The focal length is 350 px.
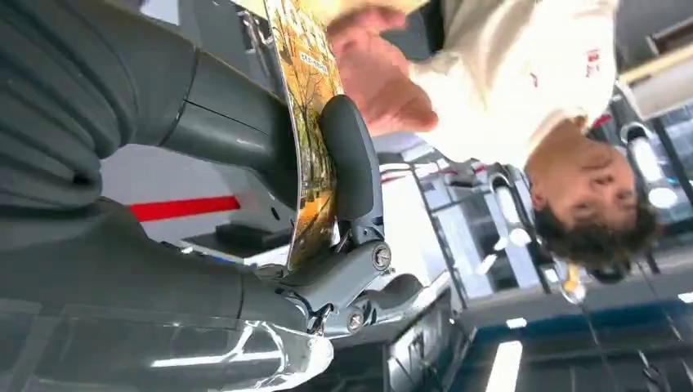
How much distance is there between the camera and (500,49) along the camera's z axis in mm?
675

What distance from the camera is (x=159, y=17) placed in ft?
4.340

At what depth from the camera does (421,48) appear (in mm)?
757

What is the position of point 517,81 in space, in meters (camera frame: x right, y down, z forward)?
(0.340, -0.234, 0.699)

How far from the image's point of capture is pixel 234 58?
130.0 centimetres

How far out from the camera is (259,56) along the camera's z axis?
5.430 feet

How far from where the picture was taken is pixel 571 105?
74.8 cm

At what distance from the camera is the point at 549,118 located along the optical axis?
742 millimetres

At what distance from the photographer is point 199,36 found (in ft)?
3.914

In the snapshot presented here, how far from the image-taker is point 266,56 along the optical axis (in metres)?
1.661
